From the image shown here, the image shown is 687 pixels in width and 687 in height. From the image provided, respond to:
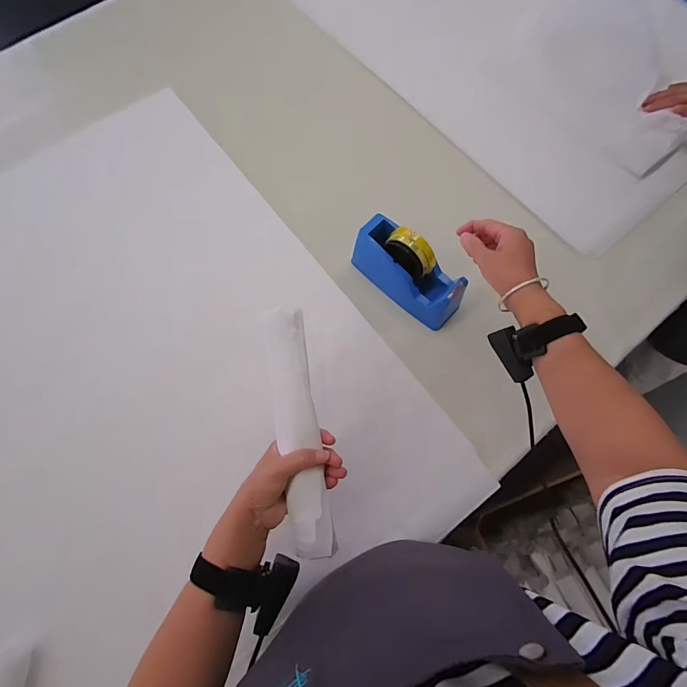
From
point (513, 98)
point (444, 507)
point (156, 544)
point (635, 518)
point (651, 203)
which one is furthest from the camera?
point (513, 98)

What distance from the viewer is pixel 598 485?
346mm

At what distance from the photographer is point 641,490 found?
292mm

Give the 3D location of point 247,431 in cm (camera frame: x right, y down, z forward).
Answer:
(-20.6, 19.0, 75.9)

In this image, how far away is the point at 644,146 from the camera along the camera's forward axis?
700 millimetres

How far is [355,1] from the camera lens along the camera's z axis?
3.705 ft

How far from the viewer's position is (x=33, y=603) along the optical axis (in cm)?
48.8

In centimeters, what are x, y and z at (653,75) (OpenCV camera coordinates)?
(60.8, -52.4, 69.5)

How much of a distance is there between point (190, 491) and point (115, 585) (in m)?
0.167

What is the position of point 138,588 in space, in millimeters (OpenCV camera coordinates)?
(-314, 376, 542)

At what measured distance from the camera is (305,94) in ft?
2.556

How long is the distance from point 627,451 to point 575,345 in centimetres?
10.8

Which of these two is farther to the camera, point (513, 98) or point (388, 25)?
point (388, 25)

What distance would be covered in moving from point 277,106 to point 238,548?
0.833 m

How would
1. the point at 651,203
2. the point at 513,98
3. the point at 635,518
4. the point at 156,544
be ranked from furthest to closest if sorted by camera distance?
the point at 513,98, the point at 651,203, the point at 156,544, the point at 635,518

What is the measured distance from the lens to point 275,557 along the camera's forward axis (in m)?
0.409

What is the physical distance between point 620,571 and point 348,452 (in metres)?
0.371

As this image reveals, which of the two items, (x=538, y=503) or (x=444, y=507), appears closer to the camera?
(x=444, y=507)

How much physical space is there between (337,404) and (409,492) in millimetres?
176

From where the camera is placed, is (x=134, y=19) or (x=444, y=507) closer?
(x=444, y=507)

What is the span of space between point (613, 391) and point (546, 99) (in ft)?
2.451

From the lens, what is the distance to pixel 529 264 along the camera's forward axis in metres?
0.422

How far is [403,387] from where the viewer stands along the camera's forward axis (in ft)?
1.907
